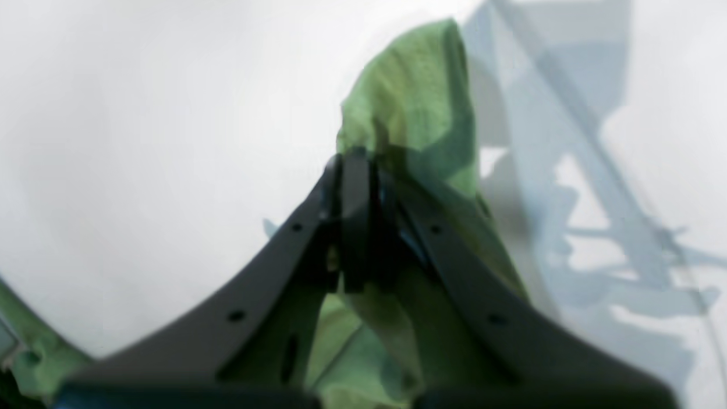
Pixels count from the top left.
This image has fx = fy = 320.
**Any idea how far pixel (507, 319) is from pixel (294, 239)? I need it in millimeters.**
49 millimeters.

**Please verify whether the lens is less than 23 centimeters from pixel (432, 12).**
Yes.

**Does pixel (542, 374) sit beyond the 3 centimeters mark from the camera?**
Yes.

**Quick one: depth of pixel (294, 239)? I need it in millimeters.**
78 millimeters.

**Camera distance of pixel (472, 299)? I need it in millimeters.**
62 millimeters.

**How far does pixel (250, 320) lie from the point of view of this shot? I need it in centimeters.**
5.6 centimeters.

